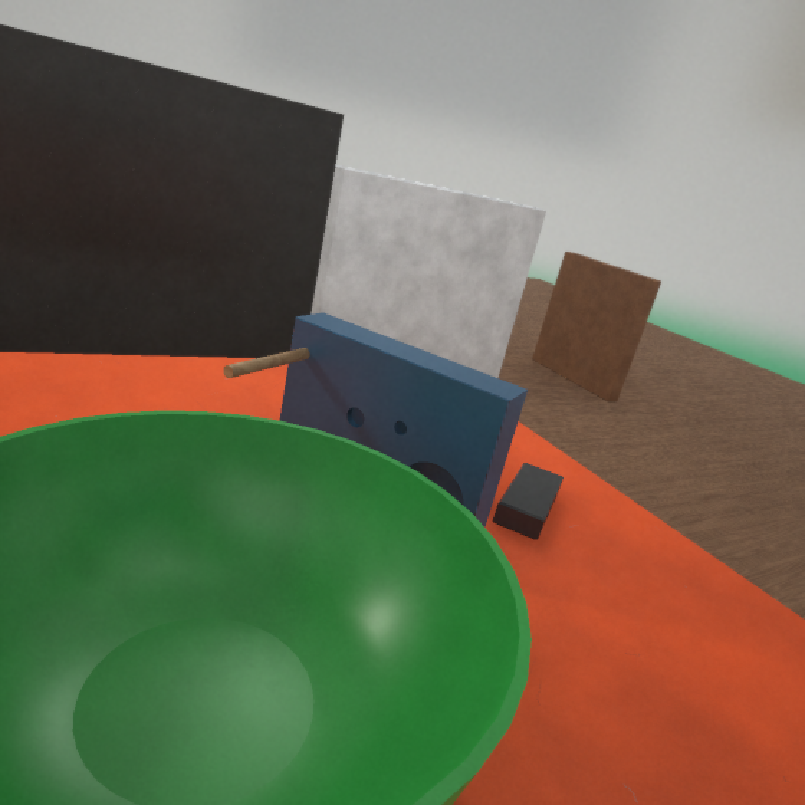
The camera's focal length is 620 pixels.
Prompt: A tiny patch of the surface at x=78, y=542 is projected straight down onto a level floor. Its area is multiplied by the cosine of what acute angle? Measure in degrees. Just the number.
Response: 48

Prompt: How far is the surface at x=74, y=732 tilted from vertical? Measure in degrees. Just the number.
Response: 85

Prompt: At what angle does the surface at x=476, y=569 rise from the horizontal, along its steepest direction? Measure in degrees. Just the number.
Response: 78

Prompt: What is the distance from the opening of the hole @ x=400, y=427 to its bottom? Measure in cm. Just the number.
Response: 0.3

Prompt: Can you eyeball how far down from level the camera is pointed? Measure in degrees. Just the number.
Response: 21

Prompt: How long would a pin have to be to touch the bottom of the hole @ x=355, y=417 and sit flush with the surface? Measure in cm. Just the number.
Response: 0.4

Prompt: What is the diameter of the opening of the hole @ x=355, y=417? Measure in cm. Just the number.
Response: 0.9

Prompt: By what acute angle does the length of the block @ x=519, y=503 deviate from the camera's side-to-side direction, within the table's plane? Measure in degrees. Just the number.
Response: 66

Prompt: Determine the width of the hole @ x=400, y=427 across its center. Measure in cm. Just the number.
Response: 0.6

